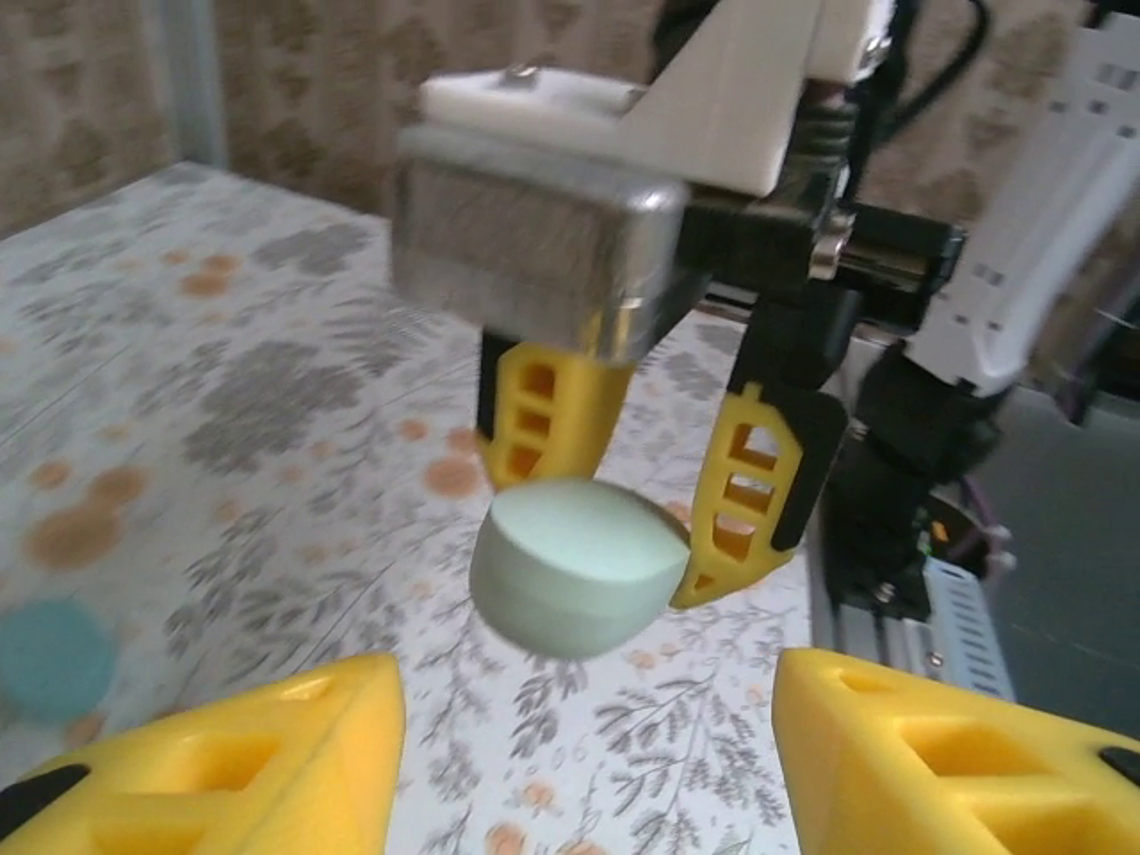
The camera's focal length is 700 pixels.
Planning a pinch grasp on the mint-green charging case: how wide is it? No need to be exact.
4 cm
How far is the mint-green charging case from me, looking through this camera? No need to be exact.
14 cm
